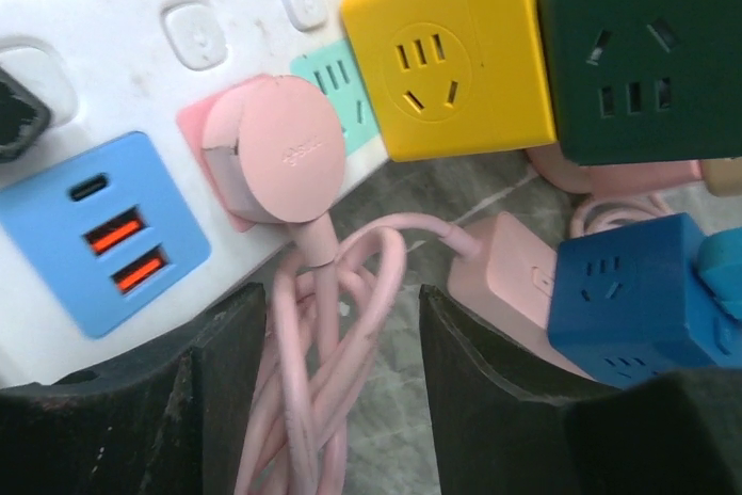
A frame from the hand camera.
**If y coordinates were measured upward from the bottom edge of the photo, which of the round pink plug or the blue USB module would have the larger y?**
The round pink plug

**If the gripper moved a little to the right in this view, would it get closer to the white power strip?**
No

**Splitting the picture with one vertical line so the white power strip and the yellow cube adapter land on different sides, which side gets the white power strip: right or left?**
Left

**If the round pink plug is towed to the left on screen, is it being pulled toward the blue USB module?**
Yes

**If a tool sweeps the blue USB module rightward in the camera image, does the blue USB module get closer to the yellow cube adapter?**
Yes

